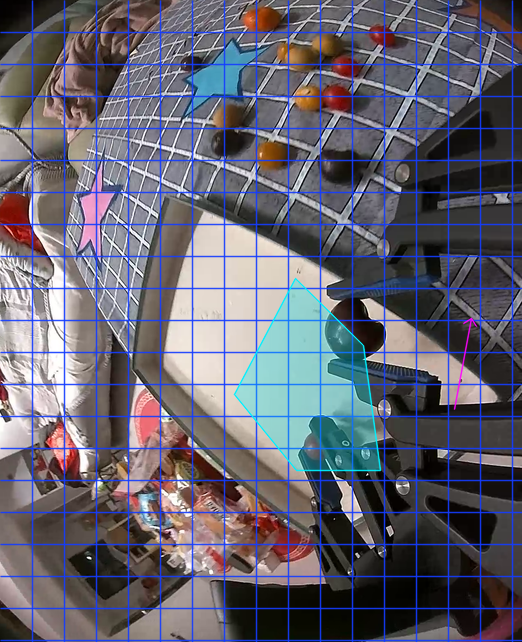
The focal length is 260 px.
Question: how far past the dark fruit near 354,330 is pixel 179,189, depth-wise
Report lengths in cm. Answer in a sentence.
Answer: With the dark fruit near 354,330 set to zero depth, pixel 179,189 sits at 13 centimetres.

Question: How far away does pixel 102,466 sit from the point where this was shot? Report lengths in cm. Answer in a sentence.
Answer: Along the camera's viewing axis, pixel 102,466 is 187 centimetres out.

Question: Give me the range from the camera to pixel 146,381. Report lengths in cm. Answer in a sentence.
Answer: From the look of it, pixel 146,381 is 28 centimetres from the camera.

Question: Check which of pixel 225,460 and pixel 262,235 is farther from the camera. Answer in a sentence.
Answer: As for pixel 225,460 and pixel 262,235, the farther away is pixel 225,460.

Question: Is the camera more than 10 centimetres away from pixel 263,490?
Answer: Yes.

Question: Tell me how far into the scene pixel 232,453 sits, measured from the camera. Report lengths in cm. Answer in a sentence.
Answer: The range from the camera to pixel 232,453 is 24 centimetres.

